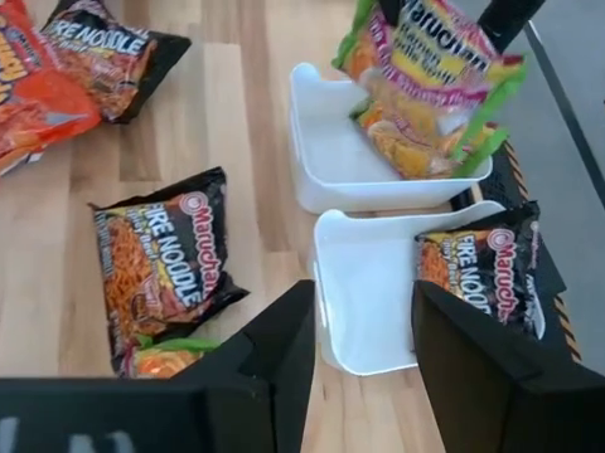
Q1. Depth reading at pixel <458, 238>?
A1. 0.395 metres

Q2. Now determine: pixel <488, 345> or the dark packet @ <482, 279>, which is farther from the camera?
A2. The dark packet @ <482, 279>

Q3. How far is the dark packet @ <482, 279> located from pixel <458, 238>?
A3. 0.053 metres

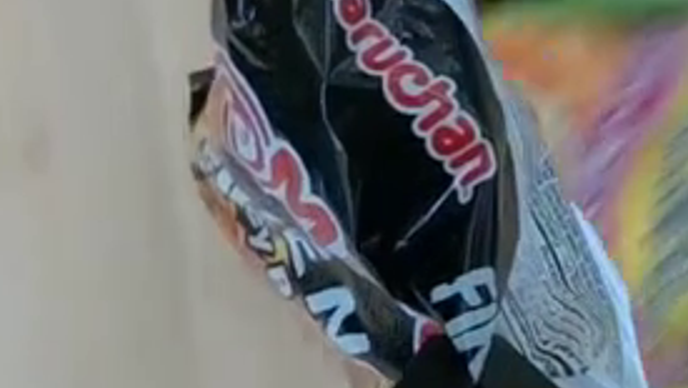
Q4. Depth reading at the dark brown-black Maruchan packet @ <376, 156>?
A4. 0.099 metres

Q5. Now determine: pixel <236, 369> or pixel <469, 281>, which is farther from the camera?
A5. Pixel <236, 369>

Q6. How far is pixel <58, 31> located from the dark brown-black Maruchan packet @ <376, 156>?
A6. 0.233 metres

